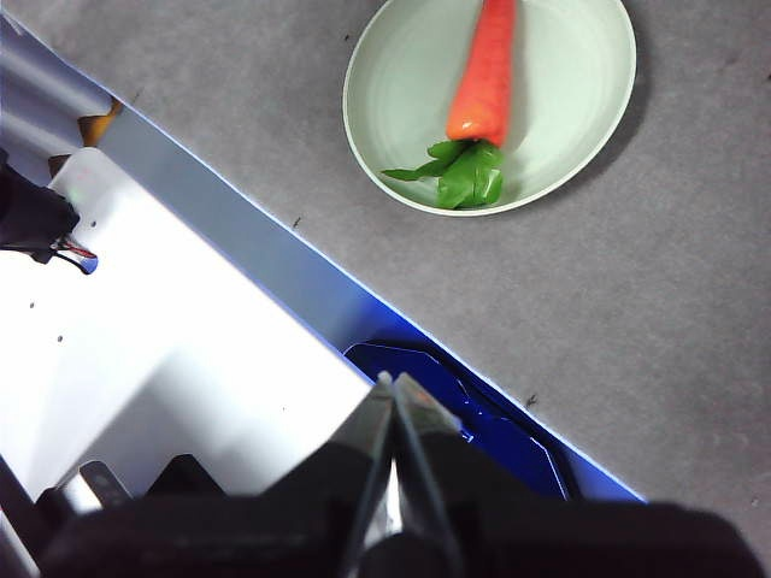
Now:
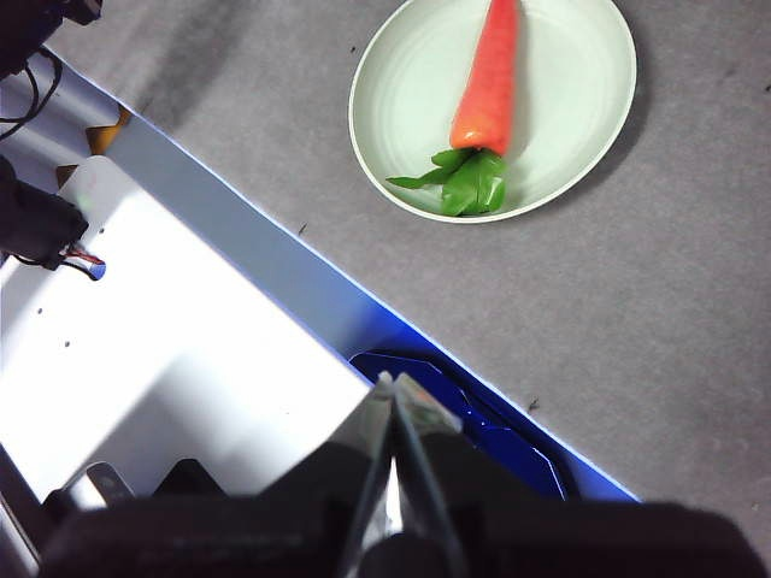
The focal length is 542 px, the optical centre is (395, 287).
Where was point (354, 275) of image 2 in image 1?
[350, 269]
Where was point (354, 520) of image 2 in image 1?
on the gripper
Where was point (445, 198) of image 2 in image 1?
[441, 190]
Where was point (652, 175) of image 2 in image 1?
[652, 166]
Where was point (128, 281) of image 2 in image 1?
[120, 275]
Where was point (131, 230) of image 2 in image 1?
[123, 224]
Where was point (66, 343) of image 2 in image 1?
[59, 338]
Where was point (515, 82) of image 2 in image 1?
[512, 71]
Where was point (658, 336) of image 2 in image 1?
[657, 330]
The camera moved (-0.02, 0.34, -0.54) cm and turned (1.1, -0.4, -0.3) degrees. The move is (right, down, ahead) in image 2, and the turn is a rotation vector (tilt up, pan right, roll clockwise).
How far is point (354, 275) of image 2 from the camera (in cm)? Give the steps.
Match in image 1: (350, 269)
Lens distortion: small
Without the rotation = (350, 269) rotated by (-1.1, 0.4, 0.3) degrees = (354, 279)
Disparity in y = 279 - 275 = 4 px, too small to triangulate
Estimated depth ≈ 40.6 cm
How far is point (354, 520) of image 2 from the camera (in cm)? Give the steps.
Match in image 1: it moves with the camera, so can't triangulate
Estimated depth ≈ 7.7 cm
